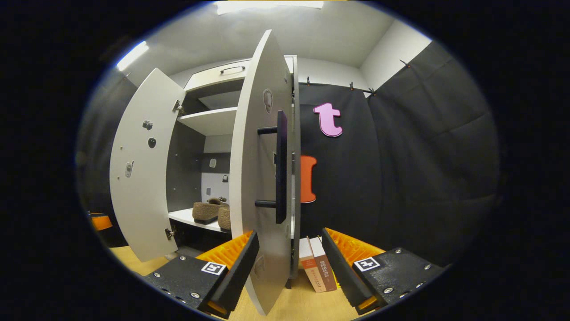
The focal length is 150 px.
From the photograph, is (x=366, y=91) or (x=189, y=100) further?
(x=366, y=91)

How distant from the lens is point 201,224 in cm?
38.5

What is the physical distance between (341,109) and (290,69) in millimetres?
622

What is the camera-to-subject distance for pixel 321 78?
1537mm

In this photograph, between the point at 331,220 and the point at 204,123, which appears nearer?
the point at 204,123

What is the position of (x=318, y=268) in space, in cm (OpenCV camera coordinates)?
(10.7, 39.0, 33.7)

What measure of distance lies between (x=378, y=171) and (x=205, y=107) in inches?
46.69

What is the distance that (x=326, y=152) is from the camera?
0.87 meters

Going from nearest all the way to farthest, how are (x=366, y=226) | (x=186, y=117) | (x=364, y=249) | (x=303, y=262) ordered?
(x=364, y=249) < (x=303, y=262) < (x=186, y=117) < (x=366, y=226)

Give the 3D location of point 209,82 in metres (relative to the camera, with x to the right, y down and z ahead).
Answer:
(-0.348, -0.424, 0.476)

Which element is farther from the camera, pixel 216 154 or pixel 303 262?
pixel 216 154

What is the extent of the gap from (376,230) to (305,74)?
6.910 feet

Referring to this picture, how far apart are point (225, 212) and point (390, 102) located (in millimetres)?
1214

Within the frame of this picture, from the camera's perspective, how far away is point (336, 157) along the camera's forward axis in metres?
0.85

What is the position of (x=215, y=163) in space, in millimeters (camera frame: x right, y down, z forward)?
(-392, -1, 727)

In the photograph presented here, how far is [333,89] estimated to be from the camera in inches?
38.55

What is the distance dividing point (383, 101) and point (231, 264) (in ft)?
4.13

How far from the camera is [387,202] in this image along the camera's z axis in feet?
2.32

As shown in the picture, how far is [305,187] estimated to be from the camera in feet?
2.74

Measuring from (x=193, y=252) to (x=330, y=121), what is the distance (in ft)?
3.79

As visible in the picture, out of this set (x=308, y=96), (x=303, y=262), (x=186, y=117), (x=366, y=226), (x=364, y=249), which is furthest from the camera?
(x=308, y=96)

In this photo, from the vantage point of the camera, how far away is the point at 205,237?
0.58 metres

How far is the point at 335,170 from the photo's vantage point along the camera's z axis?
837 mm
